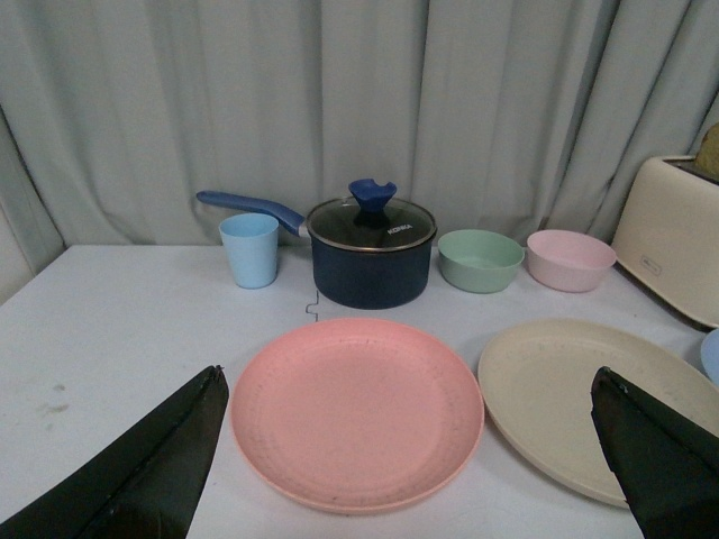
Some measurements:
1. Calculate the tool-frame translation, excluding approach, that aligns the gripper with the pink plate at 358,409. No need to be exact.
Left 1 cm / down 26 cm
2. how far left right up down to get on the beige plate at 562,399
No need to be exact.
Right 19 cm / down 25 cm
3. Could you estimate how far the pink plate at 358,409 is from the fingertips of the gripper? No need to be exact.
35 cm
